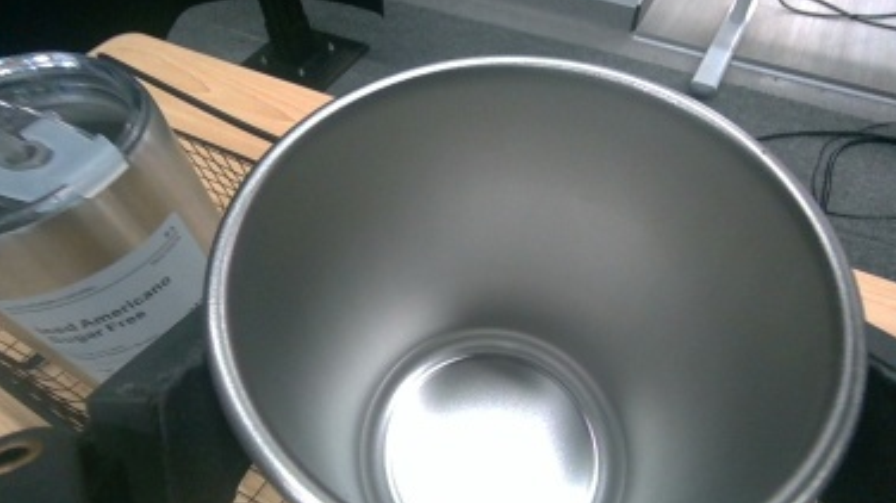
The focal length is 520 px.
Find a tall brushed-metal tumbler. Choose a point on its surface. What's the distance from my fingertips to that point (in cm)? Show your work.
Where the fingertips would meet: pixel (504, 306), depth ≈ 11.2 cm
Tall brushed-metal tumbler: pixel (91, 215), depth ≈ 15.1 cm
Ahead = object depth - fingertip depth = 15.1 - 11.2 = 3.9 cm
Right of the fingertips ≈ -11.8 cm
Down from the fingertips ≈ -2.4 cm
Total distance = √(ahead² + right² + down²) = √(3.9² + (-11.8)² + (-2.4)²) = 12.7 cm
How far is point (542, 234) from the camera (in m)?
0.10
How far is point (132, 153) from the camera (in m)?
0.16
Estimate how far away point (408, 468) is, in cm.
10.7
